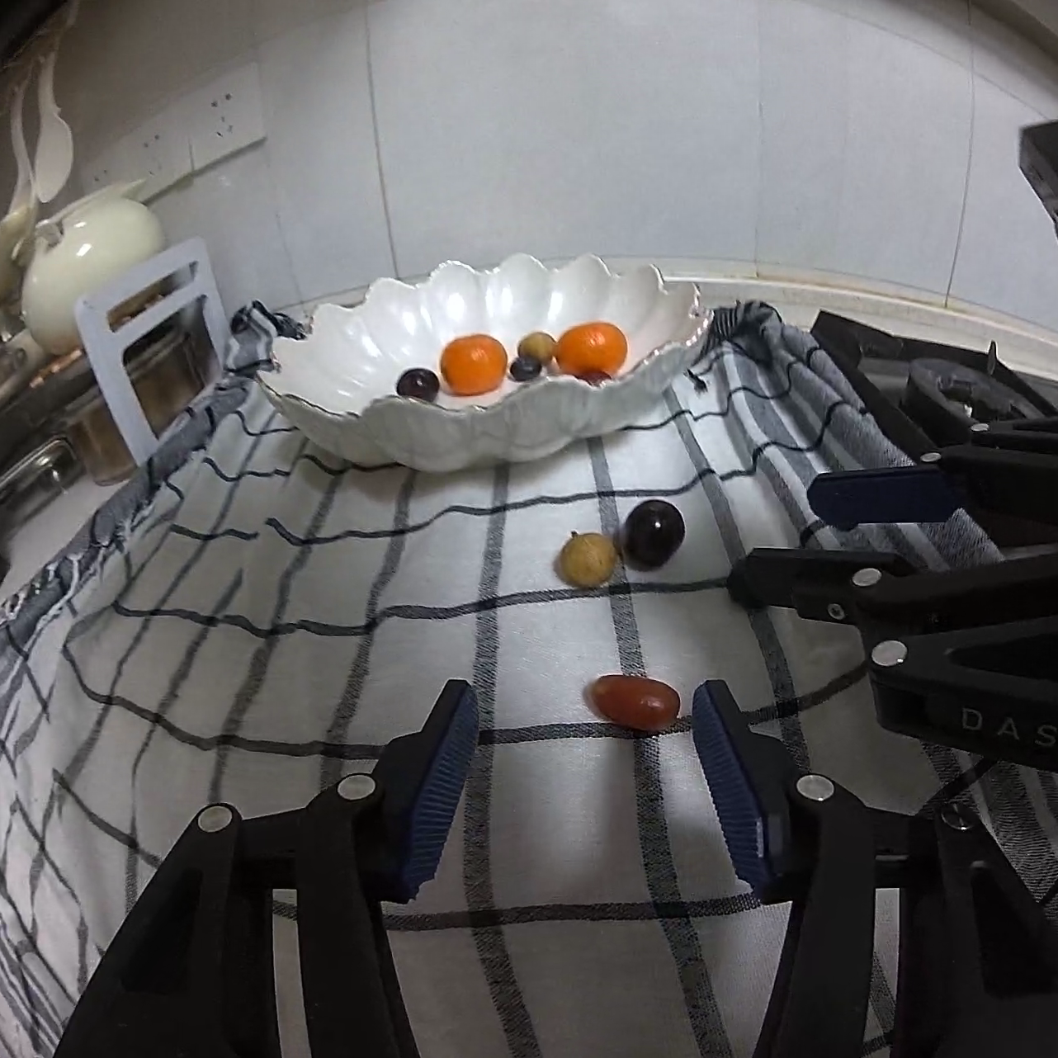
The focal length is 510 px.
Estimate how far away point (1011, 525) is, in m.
0.169
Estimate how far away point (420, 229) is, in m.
0.370
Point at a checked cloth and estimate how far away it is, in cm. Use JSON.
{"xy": [261, 661], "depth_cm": 18.3}
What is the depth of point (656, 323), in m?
0.329
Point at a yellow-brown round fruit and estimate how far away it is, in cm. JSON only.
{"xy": [588, 559], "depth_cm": 19.9}
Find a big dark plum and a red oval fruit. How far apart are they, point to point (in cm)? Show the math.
Big dark plum: pixel (654, 533), depth ≈ 20.5 cm
Red oval fruit: pixel (634, 702), depth ≈ 16.0 cm
Offset across the image ≈ 5.9 cm
Depth offset = 20.5 − 16.0 = 4.5 cm
Straight-line distance = √(offset across the image² + depth offset²) = √(5.9² + 4.5²) = 7.4 cm
